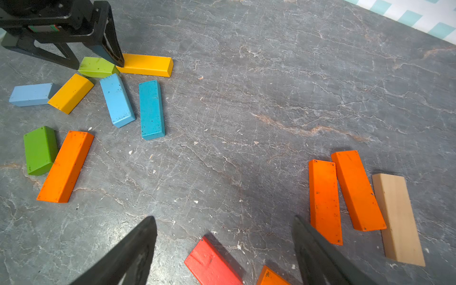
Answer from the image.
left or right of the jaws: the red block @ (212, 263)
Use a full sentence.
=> The side of the gripper that the red block @ (212, 263) is on is the left.
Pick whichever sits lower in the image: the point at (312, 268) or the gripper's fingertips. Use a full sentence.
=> In the image, the point at (312, 268) appears lower than the gripper's fingertips.
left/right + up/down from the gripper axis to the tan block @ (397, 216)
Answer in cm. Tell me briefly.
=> It's 20.4 cm to the right and 7.4 cm down.
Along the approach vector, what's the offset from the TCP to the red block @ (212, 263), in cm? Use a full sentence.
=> Along the gripper's pointing direction, the red block @ (212, 263) lies ahead of the fingertips by 3.5 cm.
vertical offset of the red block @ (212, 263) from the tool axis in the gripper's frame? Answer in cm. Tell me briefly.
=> Shift 10.4 cm down.
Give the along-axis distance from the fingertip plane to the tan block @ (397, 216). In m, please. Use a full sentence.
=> The tan block @ (397, 216) lies ahead of the gripper tips, along the gripper axis, by 0.069 m.
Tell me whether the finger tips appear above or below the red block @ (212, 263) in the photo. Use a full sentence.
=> In the photo, the finger tips are above the red block @ (212, 263).
